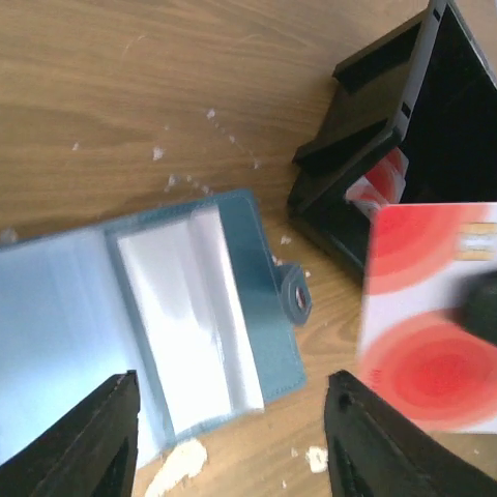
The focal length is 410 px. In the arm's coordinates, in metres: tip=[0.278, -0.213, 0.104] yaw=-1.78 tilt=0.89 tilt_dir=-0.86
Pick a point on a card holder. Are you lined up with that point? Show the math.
Card holder: pixel (172, 294)
Going straight down, the gripper lands at: (95, 375)
Offset right in the image ≈ 0.025 m
Offset up in the image ≈ 0.034 m
Image right, in the arm's axes = (cos(yaw), sin(yaw)) = (cos(-1.78), sin(-1.78)) = (-0.208, -0.978)
Image up, in the arm's axes = (-sin(yaw), cos(yaw)) = (0.978, -0.208)
Move = offset right * image right + offset up * image up = 0.025 * (-0.208, -0.978) + 0.034 * (0.978, -0.208) = (0.028, -0.032) m
Goal = tip + move = (0.278, -0.213) + (0.028, -0.032) = (0.306, -0.245) m
Distance to move = sqrt(0.028^2 + (-0.032)^2) = 0.043 m
Lined up (within 0.02 m)? 0.043 >= 0.02, so no
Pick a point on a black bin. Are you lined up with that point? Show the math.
Black bin: pixel (450, 139)
Going straight down, the gripper lands at: (95, 375)
Offset right in the image ≈ 0.256 m
Offset up in the image ≈ 0.168 m
Image right, in the arm's axes = (cos(yaw), sin(yaw)) = (cos(-1.78), sin(-1.78)) = (-0.208, -0.978)
Image up, in the arm's axes = (-sin(yaw), cos(yaw)) = (0.978, -0.208)
Move = offset right * image right + offset up * image up = 0.256 * (-0.208, -0.978) + 0.168 * (0.978, -0.208) = (0.111, -0.285) m
Goal = tip + move = (0.278, -0.213) + (0.111, -0.285) = (0.389, -0.498) m
Distance to move = sqrt(0.111^2 + (-0.285)^2) = 0.306 m
Lined up (within 0.02 m)? 0.306 >= 0.02, so no
